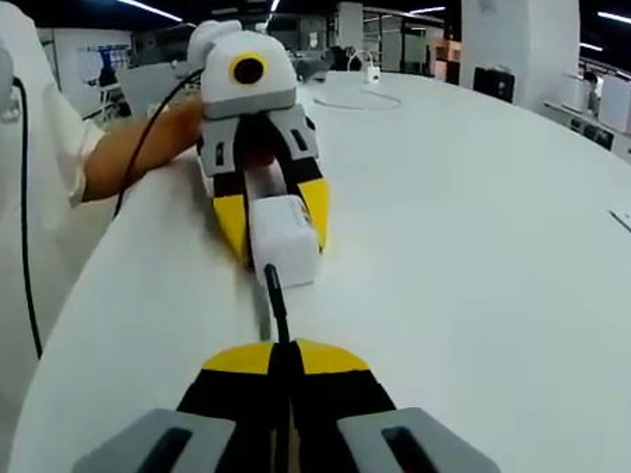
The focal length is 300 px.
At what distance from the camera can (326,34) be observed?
526.8cm

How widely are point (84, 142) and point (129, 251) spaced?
241mm

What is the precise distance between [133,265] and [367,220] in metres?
0.183

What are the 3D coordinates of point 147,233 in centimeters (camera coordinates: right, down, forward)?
(-13.7, -0.1, 21.5)

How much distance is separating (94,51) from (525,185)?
679.4cm

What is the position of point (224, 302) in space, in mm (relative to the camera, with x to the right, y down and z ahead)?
(-52, 39, 162)

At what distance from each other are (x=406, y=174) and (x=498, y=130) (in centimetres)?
40.8

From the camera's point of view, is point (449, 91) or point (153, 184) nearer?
point (153, 184)

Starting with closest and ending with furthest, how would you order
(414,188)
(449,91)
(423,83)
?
(414,188) < (449,91) < (423,83)

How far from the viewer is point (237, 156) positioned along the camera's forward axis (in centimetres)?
21.6

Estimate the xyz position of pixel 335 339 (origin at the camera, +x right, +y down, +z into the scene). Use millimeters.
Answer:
(11, 53, 145)

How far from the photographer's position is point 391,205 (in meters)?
0.257

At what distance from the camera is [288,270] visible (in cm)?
16.6

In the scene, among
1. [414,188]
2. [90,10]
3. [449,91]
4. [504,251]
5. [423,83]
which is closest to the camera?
[504,251]

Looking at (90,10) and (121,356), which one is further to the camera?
(90,10)

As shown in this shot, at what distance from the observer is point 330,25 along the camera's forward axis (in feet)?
16.911

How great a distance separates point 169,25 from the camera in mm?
4644

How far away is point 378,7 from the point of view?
15.491ft

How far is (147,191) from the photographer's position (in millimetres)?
276

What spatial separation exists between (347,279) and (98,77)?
6588 mm

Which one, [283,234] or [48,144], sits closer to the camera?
[283,234]

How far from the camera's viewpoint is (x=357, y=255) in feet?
0.655

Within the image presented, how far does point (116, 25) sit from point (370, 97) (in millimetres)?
6792
